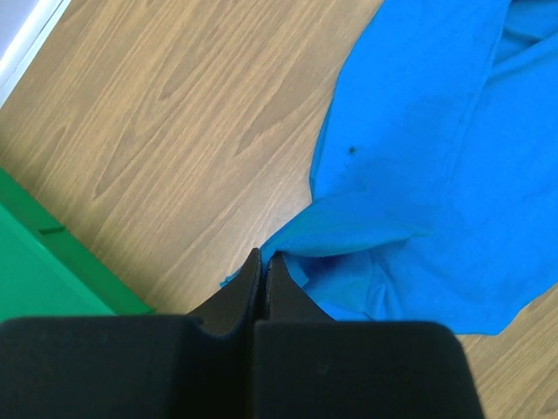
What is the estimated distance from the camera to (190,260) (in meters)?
0.338

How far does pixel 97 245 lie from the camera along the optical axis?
0.353 m

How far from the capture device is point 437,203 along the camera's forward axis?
295 millimetres

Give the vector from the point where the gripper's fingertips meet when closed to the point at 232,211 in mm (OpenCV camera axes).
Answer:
(-41, -21, 180)

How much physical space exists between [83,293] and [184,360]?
300 millimetres

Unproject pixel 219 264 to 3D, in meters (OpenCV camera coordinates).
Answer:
(-0.061, 0.050, 0.334)

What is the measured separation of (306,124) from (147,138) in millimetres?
158

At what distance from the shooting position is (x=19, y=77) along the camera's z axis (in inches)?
14.01

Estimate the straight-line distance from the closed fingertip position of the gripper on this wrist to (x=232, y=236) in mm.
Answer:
185

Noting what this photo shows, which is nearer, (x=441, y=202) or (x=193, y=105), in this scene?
(x=441, y=202)

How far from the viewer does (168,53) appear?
329mm

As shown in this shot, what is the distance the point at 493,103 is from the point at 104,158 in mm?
367

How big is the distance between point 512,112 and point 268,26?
8.89 inches

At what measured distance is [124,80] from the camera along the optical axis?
0.338m

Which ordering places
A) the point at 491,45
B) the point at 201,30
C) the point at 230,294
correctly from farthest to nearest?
the point at 201,30 → the point at 491,45 → the point at 230,294

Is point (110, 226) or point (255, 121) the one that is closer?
point (255, 121)

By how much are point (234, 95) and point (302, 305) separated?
10.85 inches

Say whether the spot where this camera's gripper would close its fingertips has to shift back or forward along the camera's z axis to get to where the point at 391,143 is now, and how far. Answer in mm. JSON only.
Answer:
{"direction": "forward", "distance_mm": 148}

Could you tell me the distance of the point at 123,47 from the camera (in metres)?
0.336

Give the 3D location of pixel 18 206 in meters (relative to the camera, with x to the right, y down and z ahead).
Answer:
(-0.249, -0.007, 0.320)

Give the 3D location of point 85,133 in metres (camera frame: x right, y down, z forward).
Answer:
(-0.201, -0.083, 0.347)

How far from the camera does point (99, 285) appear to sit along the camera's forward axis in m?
0.315

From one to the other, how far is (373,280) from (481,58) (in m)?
0.203

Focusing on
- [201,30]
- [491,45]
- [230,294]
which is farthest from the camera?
[201,30]

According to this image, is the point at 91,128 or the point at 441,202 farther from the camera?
the point at 91,128

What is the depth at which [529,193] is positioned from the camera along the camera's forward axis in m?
0.283

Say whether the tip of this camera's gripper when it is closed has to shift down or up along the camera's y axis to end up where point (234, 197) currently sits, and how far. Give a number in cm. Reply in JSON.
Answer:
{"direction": "up", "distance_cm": 3.4}
